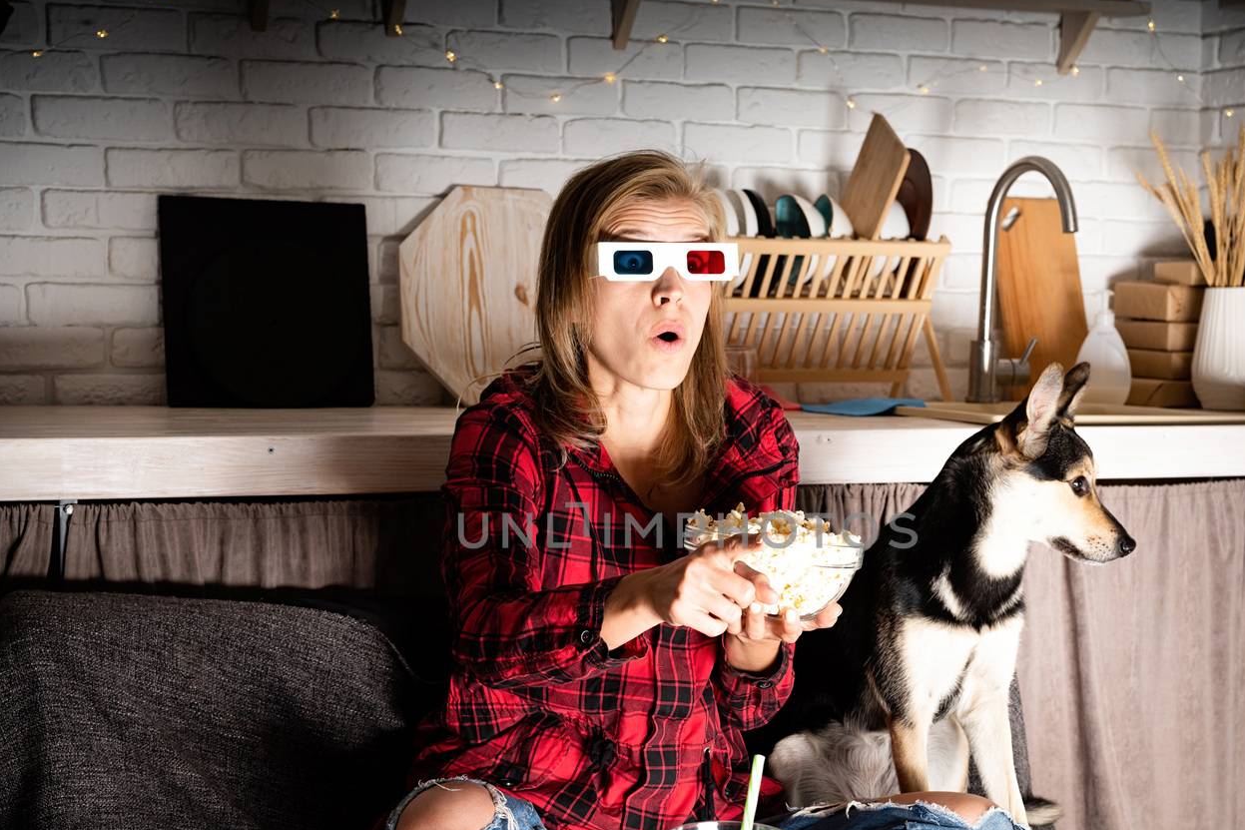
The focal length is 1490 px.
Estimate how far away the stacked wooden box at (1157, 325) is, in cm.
290.0
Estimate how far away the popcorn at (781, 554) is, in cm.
137.3
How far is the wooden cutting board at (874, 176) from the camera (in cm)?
270.3
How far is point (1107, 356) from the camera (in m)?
2.719
